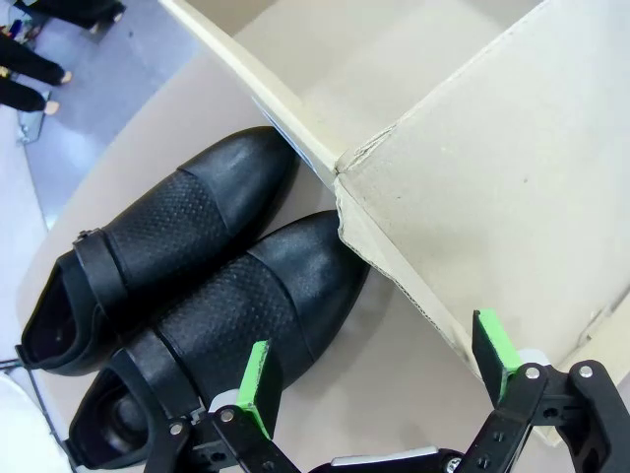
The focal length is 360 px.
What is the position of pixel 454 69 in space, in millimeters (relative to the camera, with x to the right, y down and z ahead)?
(106, -133, 240)

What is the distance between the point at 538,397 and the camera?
74 millimetres

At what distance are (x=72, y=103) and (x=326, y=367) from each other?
2196 millimetres

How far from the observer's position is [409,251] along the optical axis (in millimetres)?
142

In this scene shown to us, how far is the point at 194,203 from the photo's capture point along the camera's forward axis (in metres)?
0.23

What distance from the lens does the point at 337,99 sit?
0.26 meters

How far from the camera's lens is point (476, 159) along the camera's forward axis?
134mm

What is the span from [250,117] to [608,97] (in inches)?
10.13

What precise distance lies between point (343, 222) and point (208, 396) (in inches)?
5.78

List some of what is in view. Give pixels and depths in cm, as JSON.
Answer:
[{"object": "box", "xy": [472, 197], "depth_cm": 13.9}]

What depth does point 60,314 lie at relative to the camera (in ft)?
0.70

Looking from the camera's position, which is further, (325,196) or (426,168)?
(325,196)

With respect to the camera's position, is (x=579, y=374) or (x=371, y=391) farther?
(x=371, y=391)

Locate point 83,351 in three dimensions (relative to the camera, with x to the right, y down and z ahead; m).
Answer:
(-0.165, 0.077, 0.207)

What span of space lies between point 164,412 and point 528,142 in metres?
0.24

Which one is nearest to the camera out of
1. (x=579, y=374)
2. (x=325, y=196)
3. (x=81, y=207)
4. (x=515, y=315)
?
(x=579, y=374)

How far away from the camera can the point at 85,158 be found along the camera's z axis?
5.067 feet

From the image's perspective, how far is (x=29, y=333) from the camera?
0.696 feet
